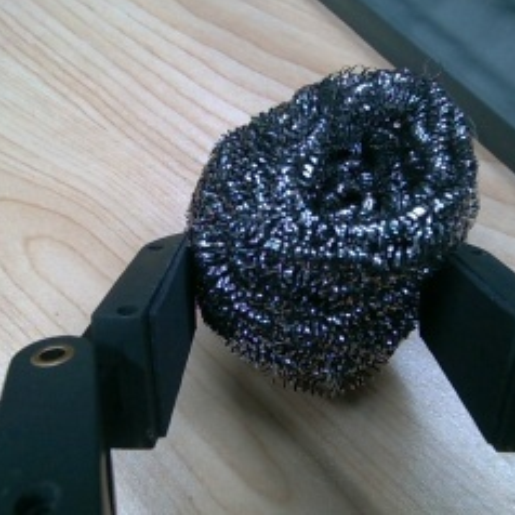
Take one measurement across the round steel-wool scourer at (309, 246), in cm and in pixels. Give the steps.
Actual span ≈ 5.8 cm
Edges: (247, 359), (406, 71)
Apparent span = √((406 − 247)² + (359 − 71)²) = 329 px
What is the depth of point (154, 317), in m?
0.07
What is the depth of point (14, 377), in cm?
6.0
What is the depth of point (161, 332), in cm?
7.2
